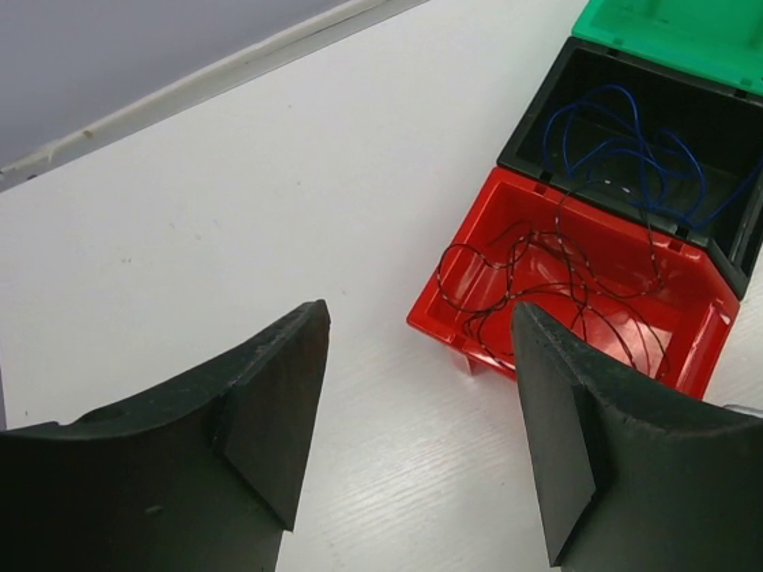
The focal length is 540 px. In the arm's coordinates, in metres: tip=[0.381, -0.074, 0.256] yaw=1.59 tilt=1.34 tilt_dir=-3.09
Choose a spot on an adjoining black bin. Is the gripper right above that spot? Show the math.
Adjoining black bin: at (722, 121)
Going straight down, the gripper lands at: (481, 426)
Gap right in the image ≈ 0.185 m
Gap up in the image ≈ 0.197 m
Image right, in the arm's axes = (cos(yaw), sin(yaw)) = (cos(1.59), sin(1.59)) = (-0.019, 1.000)
Image up, in the arm's axes = (-sin(yaw), cos(yaw)) = (-1.000, -0.019)
Move = gap right × image right + gap up × image up = 0.185 × (-0.019, 1.000) + 0.197 × (-1.000, -0.019) = (-0.201, 0.181) m
Goal = tip + move = (0.381, -0.074) + (-0.201, 0.181) = (0.180, 0.107) m
Distance to move = √((-0.201)² + 0.181²) = 0.270 m
Lined up (within 0.02 m)? 0.270 ≥ 0.02, so no
